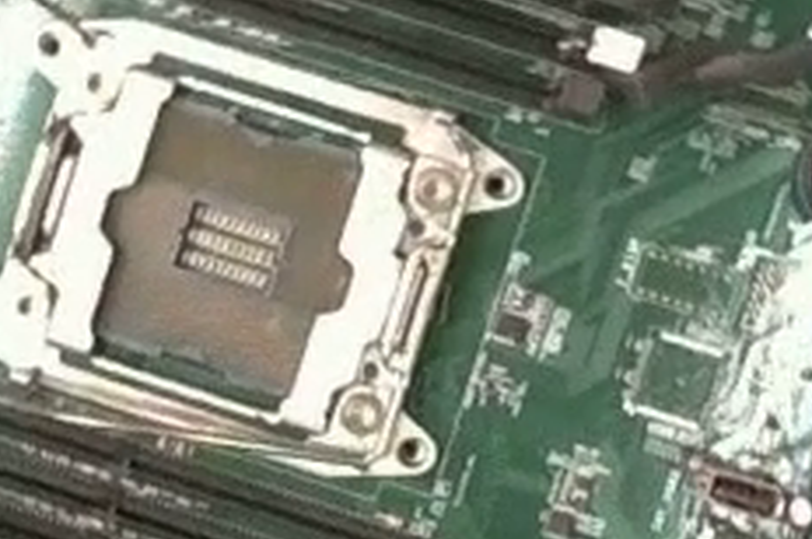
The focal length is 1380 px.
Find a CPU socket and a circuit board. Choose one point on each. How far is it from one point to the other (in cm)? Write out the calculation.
CPU socket: pixel (236, 225), depth ≈ 27.9 cm
Circuit board: pixel (663, 407), depth ≈ 27.6 cm
Offset across the image ≈ 9.3 cm
Depth offset = 27.9 - 27.6 = 0.3 cm
Distance = √(offset across the image² + depth offset²) = √(9.3² + 0.3²) = 9.3 cm
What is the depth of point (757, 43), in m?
0.272
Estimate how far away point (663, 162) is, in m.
0.275
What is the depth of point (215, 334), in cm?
28.0
